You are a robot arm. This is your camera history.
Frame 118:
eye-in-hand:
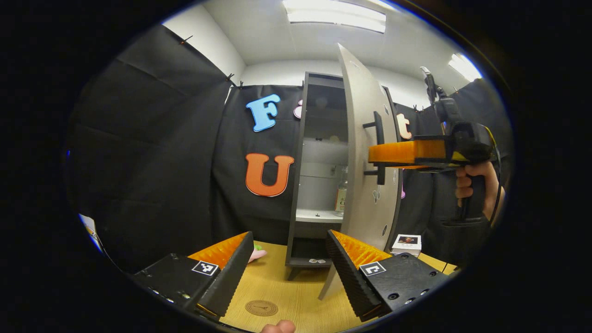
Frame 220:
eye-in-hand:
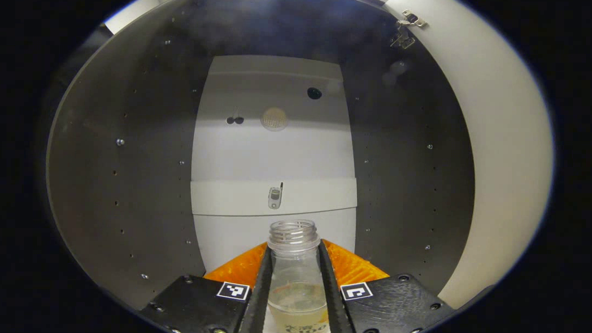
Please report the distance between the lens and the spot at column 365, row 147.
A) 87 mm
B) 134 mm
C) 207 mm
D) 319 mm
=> D
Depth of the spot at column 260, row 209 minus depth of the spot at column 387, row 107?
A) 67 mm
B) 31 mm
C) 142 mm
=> A
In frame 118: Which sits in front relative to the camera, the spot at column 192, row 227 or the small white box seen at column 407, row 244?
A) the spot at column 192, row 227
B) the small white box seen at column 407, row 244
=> B
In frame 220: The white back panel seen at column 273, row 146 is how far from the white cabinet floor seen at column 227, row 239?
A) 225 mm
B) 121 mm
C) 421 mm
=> A
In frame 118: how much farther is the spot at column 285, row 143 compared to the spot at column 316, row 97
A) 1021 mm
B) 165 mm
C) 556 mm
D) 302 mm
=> D
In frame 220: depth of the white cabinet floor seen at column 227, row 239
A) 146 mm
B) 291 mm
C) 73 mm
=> B
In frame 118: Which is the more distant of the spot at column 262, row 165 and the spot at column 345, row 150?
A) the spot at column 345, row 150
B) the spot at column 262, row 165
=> B
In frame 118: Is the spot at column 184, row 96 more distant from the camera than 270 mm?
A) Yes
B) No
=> A
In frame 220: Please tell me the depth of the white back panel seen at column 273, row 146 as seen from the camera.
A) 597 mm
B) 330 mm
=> B
